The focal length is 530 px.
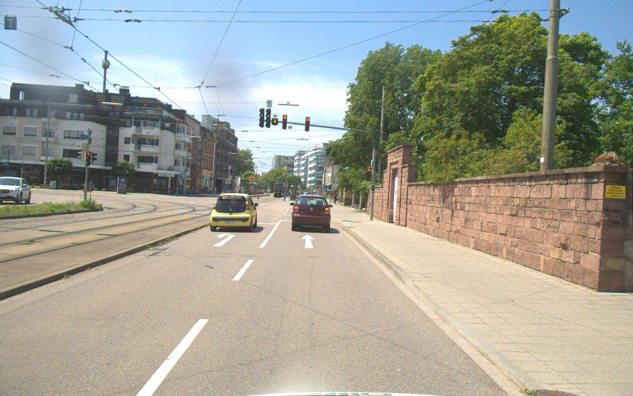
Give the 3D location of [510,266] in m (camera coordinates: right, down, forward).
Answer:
(3.94, 1.43, 11.12)

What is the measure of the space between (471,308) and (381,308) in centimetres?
126

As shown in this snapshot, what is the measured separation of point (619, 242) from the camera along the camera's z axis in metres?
8.65

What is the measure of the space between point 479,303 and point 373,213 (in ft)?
97.1

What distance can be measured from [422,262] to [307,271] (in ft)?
8.36

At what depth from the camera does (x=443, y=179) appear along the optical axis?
17.5 meters

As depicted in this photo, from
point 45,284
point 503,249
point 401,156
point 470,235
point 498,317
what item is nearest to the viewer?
point 498,317

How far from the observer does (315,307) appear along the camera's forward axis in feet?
24.2

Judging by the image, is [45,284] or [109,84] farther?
[109,84]

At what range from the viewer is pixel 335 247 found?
1565 cm

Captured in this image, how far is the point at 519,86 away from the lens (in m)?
29.0

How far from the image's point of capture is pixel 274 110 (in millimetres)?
32769

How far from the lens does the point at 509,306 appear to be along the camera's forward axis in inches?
290

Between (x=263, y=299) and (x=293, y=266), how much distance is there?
361 cm

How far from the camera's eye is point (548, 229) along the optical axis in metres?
10.6

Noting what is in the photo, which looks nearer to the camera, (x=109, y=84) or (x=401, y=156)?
(x=109, y=84)

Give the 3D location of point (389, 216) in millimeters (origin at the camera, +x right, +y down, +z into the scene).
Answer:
(3807, 1158, 29923)

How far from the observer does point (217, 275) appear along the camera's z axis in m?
9.98

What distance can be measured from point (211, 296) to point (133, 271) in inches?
123

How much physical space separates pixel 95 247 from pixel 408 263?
7683mm

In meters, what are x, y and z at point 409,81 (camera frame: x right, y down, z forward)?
(7.18, -8.87, 43.62)

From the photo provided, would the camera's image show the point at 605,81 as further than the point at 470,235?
Yes

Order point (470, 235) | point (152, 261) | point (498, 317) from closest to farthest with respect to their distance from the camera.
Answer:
1. point (498, 317)
2. point (152, 261)
3. point (470, 235)
